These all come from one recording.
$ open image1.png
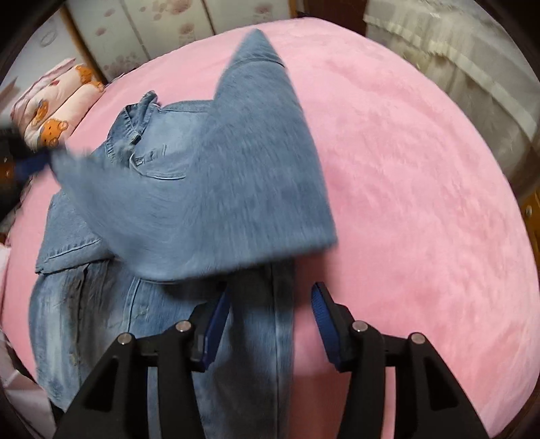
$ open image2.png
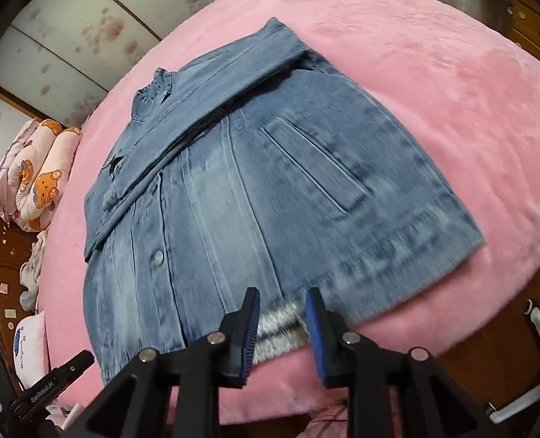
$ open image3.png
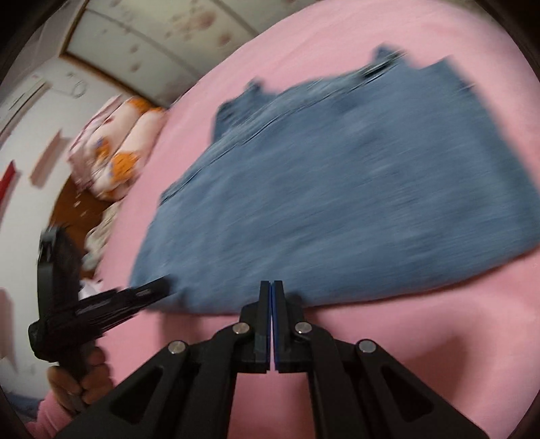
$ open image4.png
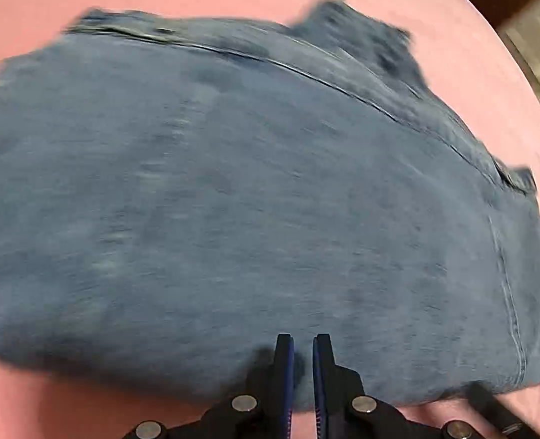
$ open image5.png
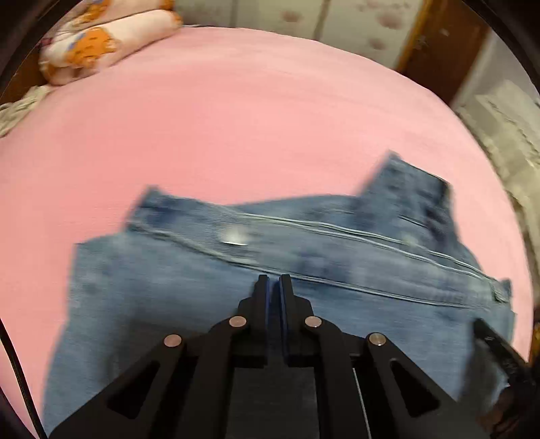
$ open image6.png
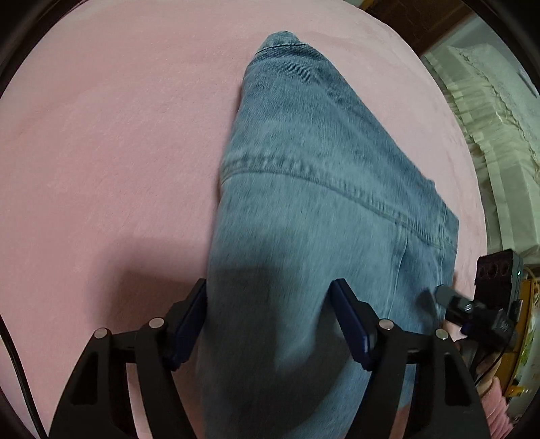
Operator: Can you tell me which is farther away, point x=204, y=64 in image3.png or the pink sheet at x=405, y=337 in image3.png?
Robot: That's point x=204, y=64 in image3.png.
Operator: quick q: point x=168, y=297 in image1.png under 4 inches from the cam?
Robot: no
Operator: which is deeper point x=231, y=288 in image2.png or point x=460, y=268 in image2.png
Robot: Farther: point x=231, y=288 in image2.png
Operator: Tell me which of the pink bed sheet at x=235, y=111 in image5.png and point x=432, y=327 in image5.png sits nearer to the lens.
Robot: Should be point x=432, y=327 in image5.png.
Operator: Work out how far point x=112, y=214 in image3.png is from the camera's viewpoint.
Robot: Estimated at 39.9 inches.
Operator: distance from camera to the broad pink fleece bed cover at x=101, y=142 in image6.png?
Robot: Looks like 4.1 inches.
